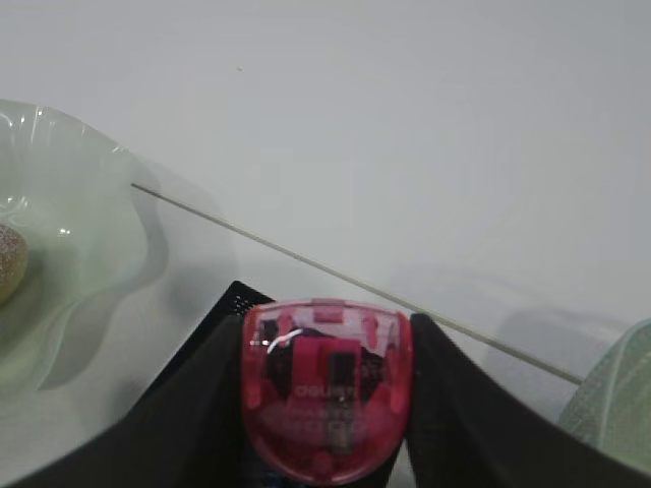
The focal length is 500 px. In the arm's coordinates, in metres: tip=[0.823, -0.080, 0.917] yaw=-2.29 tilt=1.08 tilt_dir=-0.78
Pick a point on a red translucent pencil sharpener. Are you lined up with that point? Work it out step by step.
Red translucent pencil sharpener: pixel (328, 404)
Going straight down, the gripper lands at: (322, 329)
Gap right in the picture ≈ 0.000 m
Gap up in the picture ≈ -0.020 m
Picture right, in the arm's axes = (cos(yaw), sin(yaw)) = (cos(-2.29), sin(-2.29)) = (-0.659, -0.752)
Picture up, in the arm's axes = (-sin(yaw), cos(yaw)) = (0.752, -0.659)
Move = gap right × picture right + gap up × picture up = 0.000 × (-0.659, -0.752) + (-0.020) × (0.752, -0.659) = (-0.015, 0.013) m
Target = tip + move = (0.823, -0.080) + (-0.015, 0.013) = (0.808, -0.067) m
Length of the move = √((-0.015)² + 0.013²) = 0.01985 m
Lined up (within 0.02 m)? 0.01985 < 0.02, so yes
